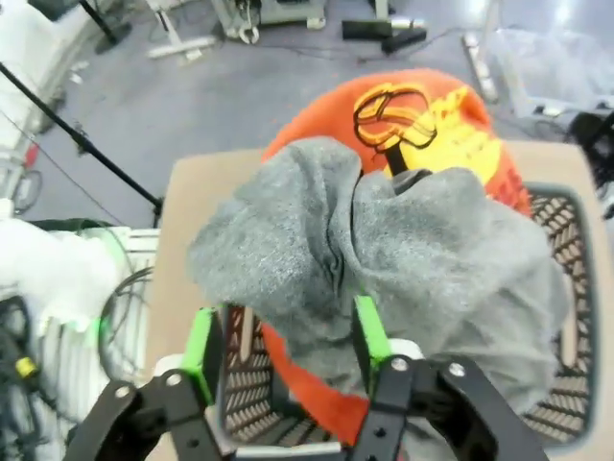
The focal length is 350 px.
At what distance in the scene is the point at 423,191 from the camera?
0.531 ft

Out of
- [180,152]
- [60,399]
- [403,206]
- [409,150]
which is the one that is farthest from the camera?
[180,152]

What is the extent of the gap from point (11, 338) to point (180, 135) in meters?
1.31

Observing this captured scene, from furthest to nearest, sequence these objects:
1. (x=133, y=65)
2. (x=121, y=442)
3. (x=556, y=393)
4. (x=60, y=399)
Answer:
(x=133, y=65) → (x=60, y=399) → (x=556, y=393) → (x=121, y=442)

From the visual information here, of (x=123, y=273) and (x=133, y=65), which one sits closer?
(x=123, y=273)

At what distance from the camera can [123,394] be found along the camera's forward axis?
8.3 centimetres

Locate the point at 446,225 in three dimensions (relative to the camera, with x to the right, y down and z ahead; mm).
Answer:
(68, -7, 161)

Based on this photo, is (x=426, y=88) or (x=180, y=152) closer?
(x=426, y=88)

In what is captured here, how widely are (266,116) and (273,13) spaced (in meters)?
0.68

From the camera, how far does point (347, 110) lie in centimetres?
23.2

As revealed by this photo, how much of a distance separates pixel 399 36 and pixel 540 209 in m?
1.66

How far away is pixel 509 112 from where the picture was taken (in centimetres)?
141.1

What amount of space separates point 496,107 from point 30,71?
10.744 ft

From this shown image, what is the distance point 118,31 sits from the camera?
7.184 feet

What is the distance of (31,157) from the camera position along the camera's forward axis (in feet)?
6.33

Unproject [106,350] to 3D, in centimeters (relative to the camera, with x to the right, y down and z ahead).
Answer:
(-36.6, 20.1, 54.4)

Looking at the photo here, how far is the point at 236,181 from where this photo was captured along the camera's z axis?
1.478 feet

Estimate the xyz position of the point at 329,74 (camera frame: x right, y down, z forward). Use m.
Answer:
(0.114, -0.822, 1.610)

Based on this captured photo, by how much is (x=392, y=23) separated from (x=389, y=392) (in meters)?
2.00

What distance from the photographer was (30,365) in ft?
1.76

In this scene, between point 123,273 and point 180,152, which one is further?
point 180,152

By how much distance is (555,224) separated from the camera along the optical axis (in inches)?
10.71

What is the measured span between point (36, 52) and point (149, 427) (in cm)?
328.0
